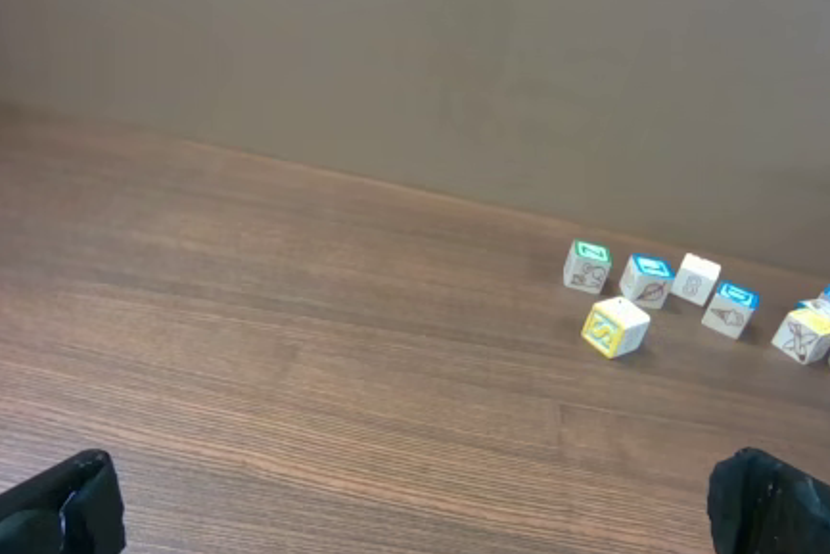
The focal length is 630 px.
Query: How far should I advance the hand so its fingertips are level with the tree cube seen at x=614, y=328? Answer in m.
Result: 0.294 m.
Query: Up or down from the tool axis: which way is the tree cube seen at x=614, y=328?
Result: Move the gripper down.
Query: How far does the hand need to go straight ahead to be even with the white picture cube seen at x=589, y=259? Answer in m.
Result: 0.378 m forward.
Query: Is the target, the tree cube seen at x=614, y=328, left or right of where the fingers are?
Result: That's right.
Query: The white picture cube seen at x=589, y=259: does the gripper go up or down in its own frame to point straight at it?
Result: You'd move down.
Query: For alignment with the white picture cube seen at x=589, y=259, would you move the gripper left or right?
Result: The white picture cube seen at x=589, y=259? right.
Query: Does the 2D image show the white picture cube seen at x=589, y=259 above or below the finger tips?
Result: In the 2D image, the white picture cube seen at x=589, y=259 is above the finger tips.
